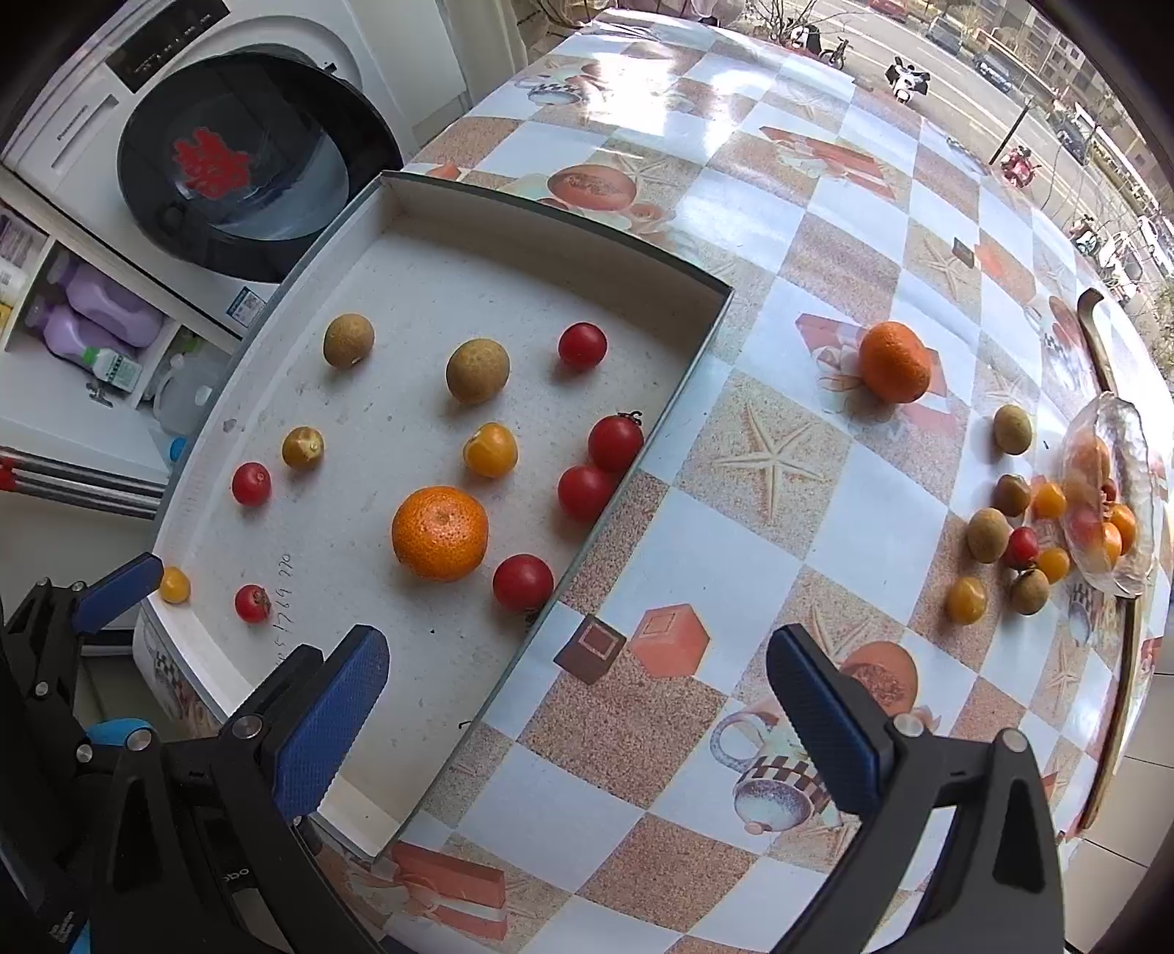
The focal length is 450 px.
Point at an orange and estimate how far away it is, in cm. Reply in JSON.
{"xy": [438, 528], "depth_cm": 15.7}
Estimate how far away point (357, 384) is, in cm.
20.4
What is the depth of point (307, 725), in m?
0.066
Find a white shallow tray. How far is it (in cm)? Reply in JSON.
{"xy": [442, 263], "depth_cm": 21.3}
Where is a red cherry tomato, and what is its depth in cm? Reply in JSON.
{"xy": [523, 581], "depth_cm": 16.3}
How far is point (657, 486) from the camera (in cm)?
18.6
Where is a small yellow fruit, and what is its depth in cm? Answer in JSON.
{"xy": [491, 452], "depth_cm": 17.2}
